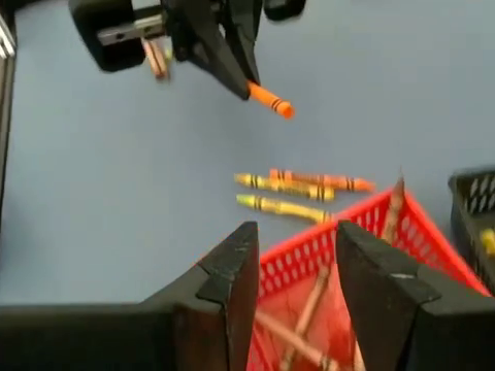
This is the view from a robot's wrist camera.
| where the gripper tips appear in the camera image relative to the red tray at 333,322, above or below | above |
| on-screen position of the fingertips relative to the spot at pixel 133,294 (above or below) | above |
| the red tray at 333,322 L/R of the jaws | right |
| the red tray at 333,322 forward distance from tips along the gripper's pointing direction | 10 cm |
